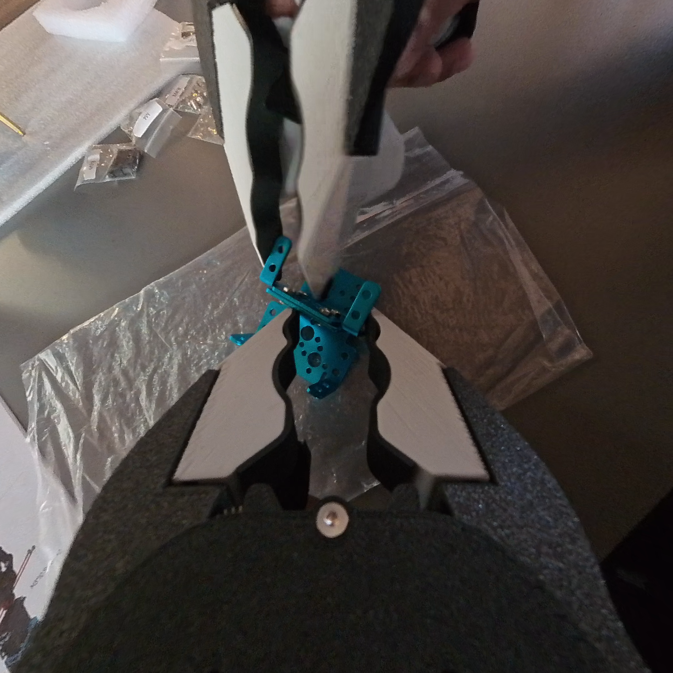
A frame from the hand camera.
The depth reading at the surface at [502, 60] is 19 cm.
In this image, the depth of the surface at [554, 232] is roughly 15 cm.
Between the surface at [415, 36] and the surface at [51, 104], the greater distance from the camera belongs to the surface at [51, 104].
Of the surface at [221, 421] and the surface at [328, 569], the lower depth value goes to the surface at [328, 569].
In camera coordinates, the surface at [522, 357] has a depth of 14 cm.
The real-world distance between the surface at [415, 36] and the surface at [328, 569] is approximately 17 cm.
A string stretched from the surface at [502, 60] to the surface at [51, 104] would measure 39 cm.
